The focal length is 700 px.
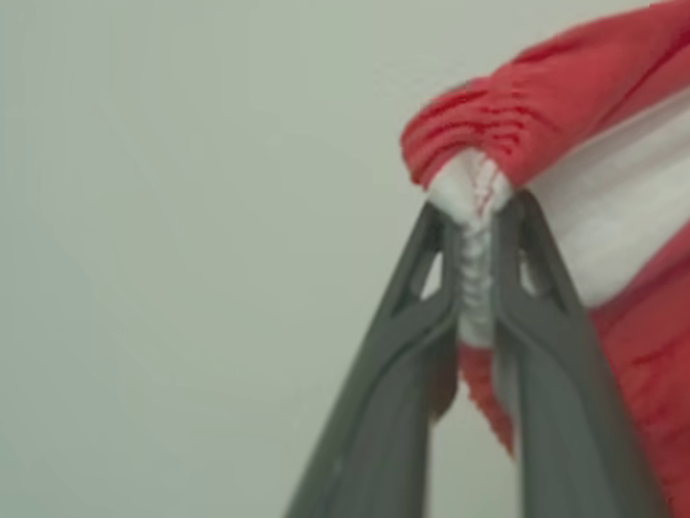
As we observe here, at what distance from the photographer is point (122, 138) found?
0.406 m

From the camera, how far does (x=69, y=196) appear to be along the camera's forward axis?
40.7 centimetres

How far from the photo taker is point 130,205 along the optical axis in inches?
16.28

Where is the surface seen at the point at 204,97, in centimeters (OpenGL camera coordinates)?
(-7.9, 9.4, -41.1)

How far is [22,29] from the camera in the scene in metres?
0.388

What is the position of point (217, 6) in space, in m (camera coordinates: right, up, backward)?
(-0.072, 0.145, -0.401)

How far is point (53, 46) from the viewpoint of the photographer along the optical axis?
0.392 m

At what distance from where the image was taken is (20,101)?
1.295 feet

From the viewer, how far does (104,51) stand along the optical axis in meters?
0.396

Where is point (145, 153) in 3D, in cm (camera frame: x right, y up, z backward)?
(-11.0, 6.0, -41.0)

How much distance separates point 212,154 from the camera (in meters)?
0.418

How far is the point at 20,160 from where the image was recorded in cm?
39.9
